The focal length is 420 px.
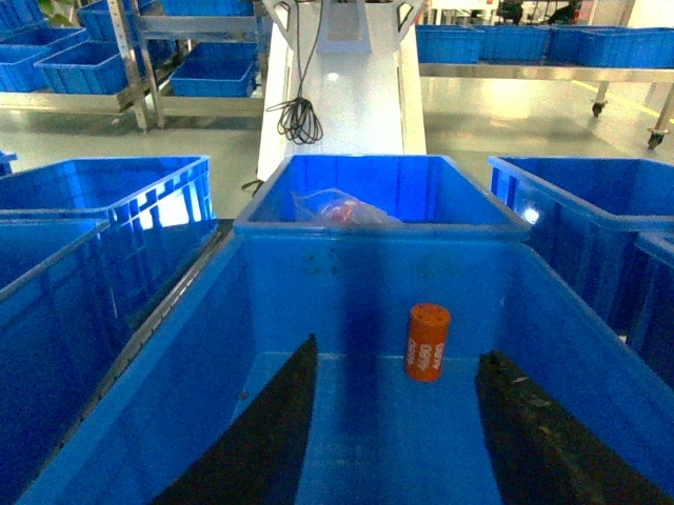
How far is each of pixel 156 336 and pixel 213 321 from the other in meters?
0.078

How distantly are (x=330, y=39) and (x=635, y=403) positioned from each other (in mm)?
1138

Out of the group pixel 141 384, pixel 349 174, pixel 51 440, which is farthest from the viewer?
pixel 349 174

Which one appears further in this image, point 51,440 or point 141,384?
point 51,440

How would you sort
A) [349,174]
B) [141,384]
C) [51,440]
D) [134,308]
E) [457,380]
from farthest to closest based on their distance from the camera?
[349,174]
[134,308]
[457,380]
[51,440]
[141,384]

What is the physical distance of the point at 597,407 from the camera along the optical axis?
11.75 inches

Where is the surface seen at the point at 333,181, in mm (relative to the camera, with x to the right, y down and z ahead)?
(-25, -174, 917)

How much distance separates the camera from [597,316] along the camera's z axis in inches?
12.77

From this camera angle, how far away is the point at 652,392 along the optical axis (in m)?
0.247

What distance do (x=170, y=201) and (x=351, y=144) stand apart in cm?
63.4

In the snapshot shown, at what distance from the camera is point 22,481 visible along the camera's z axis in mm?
367

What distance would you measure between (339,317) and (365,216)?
196mm

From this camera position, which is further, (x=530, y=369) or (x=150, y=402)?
(x=530, y=369)

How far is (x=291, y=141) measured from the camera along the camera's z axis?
4.021 feet

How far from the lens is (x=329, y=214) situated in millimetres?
652

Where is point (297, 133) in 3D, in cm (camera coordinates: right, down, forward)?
(-13.3, -36.4, 119.0)

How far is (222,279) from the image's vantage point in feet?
1.286

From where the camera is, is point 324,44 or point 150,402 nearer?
point 150,402

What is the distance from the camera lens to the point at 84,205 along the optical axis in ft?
3.127

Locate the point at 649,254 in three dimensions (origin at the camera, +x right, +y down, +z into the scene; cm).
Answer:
(33.7, -0.9, 46.5)

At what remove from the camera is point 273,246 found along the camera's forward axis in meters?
0.472

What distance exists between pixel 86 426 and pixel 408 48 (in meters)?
1.329

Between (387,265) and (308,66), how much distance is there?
0.889 meters
